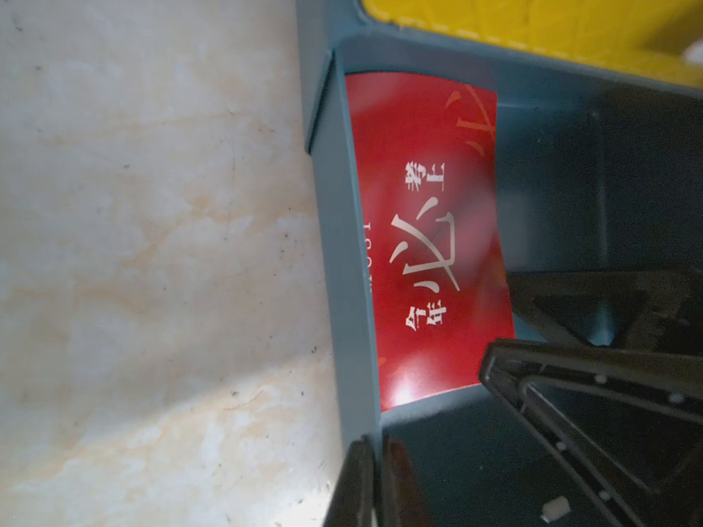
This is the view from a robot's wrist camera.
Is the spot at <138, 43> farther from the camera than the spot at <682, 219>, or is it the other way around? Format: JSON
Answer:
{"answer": "spot at <682, 219>"}
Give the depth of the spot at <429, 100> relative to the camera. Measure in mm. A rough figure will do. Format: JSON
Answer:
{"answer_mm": 120}
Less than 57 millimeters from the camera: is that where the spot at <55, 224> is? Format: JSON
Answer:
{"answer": false}
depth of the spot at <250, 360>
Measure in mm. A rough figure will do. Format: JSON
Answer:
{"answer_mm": 128}
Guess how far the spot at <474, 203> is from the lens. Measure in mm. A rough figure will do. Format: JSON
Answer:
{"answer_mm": 132}
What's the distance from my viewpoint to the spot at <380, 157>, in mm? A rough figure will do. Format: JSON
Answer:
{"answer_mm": 115}
